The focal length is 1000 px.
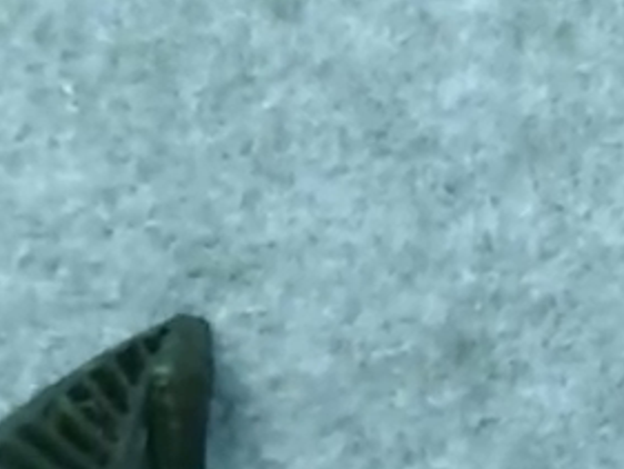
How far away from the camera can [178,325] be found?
11.2 cm

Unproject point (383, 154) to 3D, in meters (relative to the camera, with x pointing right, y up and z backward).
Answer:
(0.008, 0.009, -0.117)

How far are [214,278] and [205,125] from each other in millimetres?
18

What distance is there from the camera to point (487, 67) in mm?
117

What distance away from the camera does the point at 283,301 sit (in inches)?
4.65

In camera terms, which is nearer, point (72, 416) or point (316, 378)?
point (72, 416)

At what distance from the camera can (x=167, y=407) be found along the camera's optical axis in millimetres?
102

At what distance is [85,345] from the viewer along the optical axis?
0.377 feet

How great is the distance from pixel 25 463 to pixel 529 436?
65mm

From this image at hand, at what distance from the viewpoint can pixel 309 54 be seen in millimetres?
112

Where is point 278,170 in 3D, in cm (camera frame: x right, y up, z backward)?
(-0.4, 0.7, -11.5)

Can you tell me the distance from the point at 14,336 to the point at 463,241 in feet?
0.175

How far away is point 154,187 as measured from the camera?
11.2cm

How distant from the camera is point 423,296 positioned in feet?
0.400

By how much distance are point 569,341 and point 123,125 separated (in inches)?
2.39

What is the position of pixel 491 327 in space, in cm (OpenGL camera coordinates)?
(2.2, -1.1, -12.5)

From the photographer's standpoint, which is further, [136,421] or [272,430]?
[272,430]

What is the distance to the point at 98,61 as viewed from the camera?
0.108m

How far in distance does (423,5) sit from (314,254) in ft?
0.103

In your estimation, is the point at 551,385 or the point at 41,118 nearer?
the point at 41,118

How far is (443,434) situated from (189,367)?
38 millimetres
